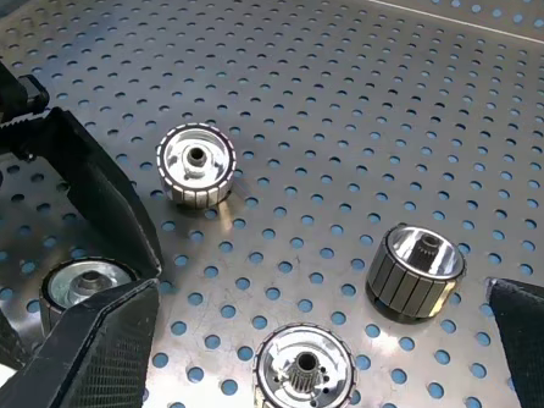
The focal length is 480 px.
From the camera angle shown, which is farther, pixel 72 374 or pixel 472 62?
pixel 472 62

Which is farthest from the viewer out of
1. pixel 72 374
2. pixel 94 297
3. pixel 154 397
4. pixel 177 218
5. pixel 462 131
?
pixel 462 131

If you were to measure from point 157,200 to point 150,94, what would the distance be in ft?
0.285

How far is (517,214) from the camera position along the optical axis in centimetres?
24.8

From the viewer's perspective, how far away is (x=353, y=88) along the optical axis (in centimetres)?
31.0

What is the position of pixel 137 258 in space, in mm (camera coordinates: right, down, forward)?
(-56, 23, 197)

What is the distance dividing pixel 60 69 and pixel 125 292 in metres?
0.266

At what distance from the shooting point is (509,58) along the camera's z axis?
342 mm

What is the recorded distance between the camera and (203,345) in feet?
0.634

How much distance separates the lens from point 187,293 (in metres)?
0.208

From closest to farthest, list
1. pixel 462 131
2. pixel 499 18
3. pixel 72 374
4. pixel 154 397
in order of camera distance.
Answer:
pixel 72 374, pixel 154 397, pixel 462 131, pixel 499 18

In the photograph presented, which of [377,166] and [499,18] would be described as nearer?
[377,166]

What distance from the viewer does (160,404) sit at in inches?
6.89

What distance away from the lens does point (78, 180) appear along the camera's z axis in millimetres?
201

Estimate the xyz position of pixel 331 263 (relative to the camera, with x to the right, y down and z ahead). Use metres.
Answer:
(0.027, 0.028, 0.225)

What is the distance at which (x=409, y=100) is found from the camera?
0.305 metres

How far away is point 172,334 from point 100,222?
5.6 cm

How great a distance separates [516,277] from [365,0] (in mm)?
254

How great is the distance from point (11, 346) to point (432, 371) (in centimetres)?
15.5

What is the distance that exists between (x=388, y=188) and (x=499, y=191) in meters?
0.060

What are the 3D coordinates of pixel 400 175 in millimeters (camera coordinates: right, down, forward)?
(70, -15, 264)

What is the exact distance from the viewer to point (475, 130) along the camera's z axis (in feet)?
0.950

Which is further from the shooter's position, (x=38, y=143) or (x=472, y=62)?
(x=472, y=62)
